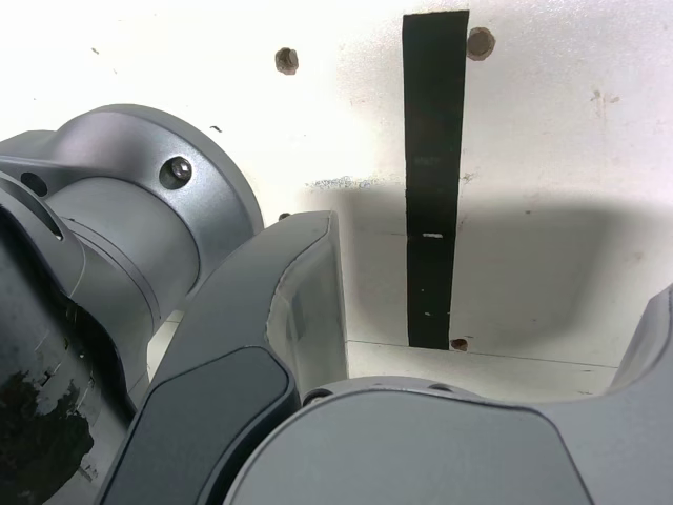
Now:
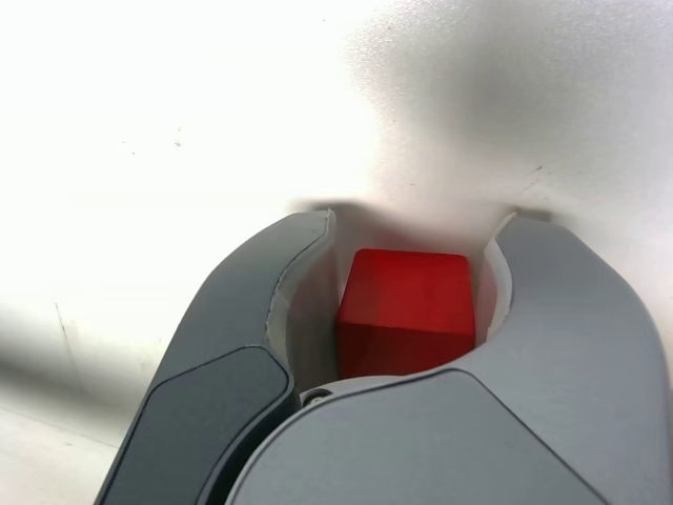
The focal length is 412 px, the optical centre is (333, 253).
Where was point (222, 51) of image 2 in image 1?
out of view
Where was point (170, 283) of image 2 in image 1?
out of view
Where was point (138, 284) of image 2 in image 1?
out of view
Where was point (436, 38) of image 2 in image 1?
out of view
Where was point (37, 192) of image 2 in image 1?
out of view
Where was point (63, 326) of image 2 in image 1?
out of view
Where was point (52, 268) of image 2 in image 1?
out of view
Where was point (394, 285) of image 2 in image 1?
out of view
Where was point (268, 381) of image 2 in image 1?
on the gripper
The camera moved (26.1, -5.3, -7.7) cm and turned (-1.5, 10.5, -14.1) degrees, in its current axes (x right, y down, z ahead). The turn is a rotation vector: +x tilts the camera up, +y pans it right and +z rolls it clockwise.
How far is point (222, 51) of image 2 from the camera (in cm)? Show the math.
Match in image 1: out of view, so can't triangulate
Estimated depth ≈ 12.2 cm
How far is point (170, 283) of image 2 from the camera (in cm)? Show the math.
Match in image 1: out of view, so can't triangulate
Estimated depth ≈ 18.3 cm
